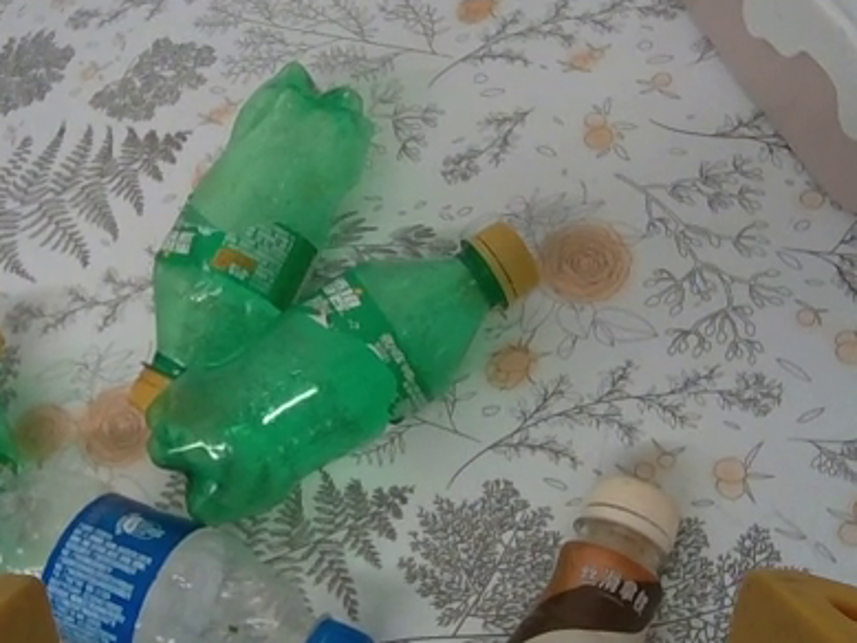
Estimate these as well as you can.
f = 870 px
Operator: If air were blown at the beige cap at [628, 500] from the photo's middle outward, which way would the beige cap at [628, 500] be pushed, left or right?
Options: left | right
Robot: right
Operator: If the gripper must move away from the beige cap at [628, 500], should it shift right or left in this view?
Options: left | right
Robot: left
